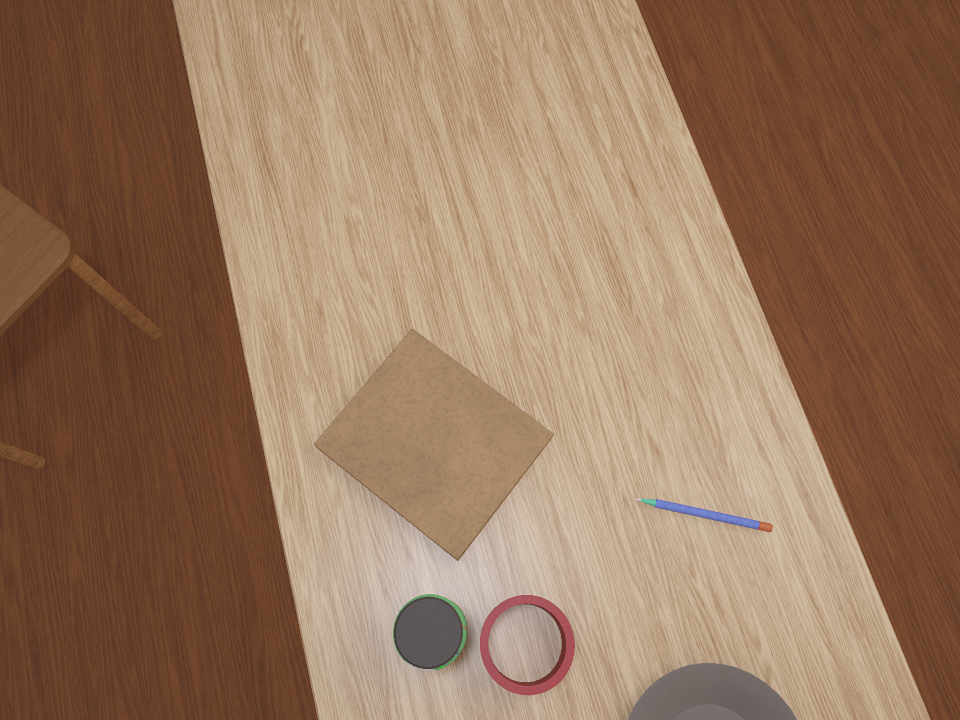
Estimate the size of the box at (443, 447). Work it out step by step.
Physical span ≈ 19.9 cm
Edge pixels: (364, 384), (506, 497)
Apparent span = √((506 - 364)² + (497 - 384)²) = 181 px
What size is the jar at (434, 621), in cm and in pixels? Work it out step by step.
Physical span ≈ 6.4 cm
Edge pixels: (412, 666), (446, 598)
Apparent span = √((446 - 412)² + (666 - 598)²) = 76 px
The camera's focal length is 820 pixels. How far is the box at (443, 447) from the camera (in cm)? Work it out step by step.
Depth = focal length × physical span / apparent span = 820 × 19.9 / 181 = 90.2 cm
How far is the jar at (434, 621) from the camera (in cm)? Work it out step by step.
Depth = focal length × physical span / apparent span = 820 × 6.4 / 76 = 69.1 cm
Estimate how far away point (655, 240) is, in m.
0.977
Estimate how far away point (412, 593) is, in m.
0.855
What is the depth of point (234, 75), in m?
1.048
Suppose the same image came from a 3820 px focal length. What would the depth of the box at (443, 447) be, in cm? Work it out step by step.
Depth = focal length × physical span / apparent span = 3820 × 19.9 / 181 = 420.0 cm
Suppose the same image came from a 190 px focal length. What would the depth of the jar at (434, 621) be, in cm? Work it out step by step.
Depth = focal length × physical span / apparent span = 190 × 6.4 / 76 = 16.0 cm
